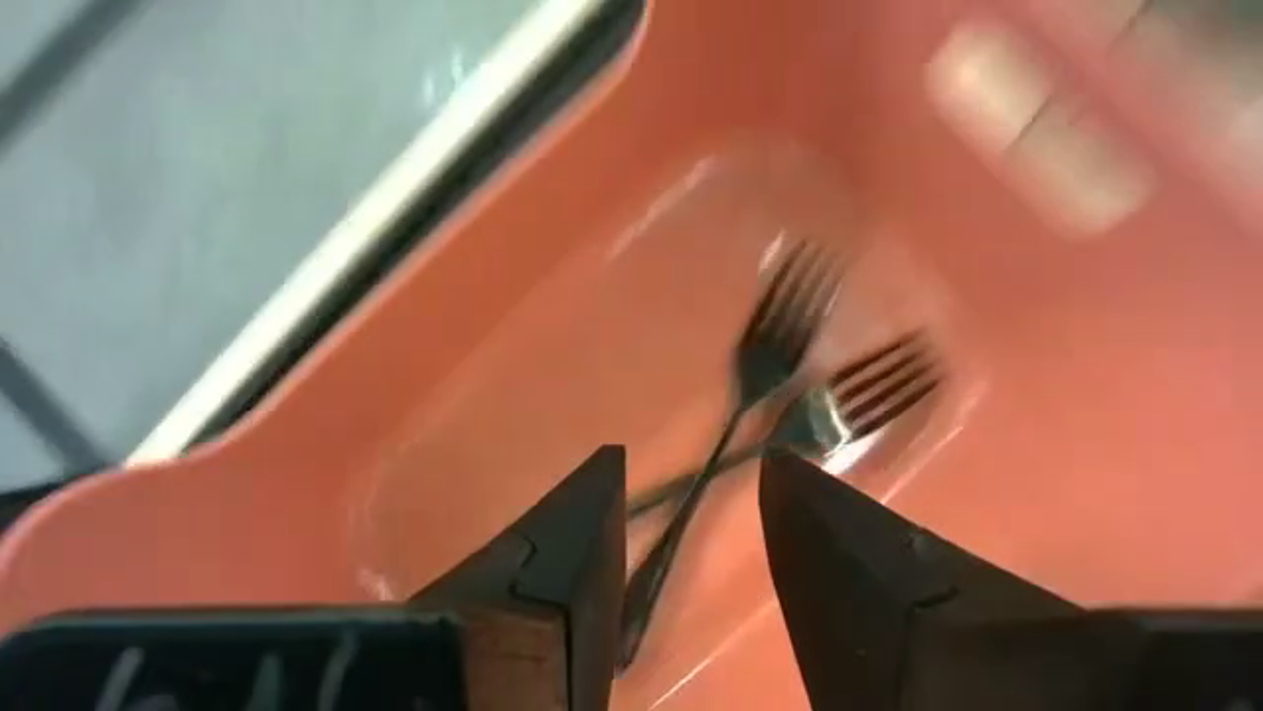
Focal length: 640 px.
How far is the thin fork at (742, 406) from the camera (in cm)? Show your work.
Physical size ≈ 17.2 cm
Edges: (620, 653), (820, 252)
Size in the image = √((820 − 620)² + (653 − 252)²) = 448 px
Distance = focal length × physical size / size in the image = 640 × 17.2 / 448 = 24.6 cm
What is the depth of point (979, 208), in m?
0.24
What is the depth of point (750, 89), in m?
0.21
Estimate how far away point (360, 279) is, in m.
0.25
